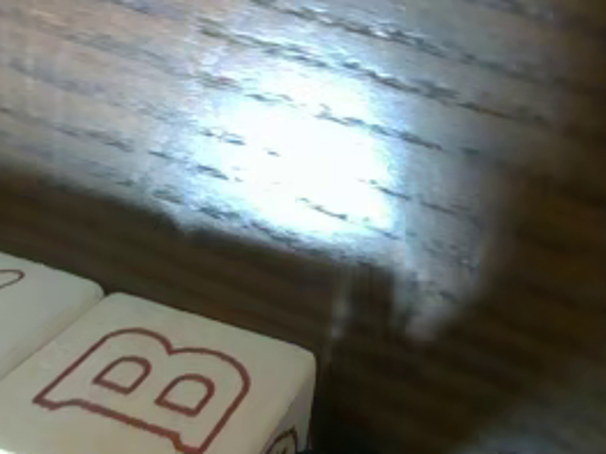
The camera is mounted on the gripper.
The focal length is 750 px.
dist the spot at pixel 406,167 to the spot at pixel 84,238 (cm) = 4.4
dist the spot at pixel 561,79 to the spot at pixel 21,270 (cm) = 7.0
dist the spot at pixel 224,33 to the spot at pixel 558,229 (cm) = 4.0
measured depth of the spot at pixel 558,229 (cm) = 7.5
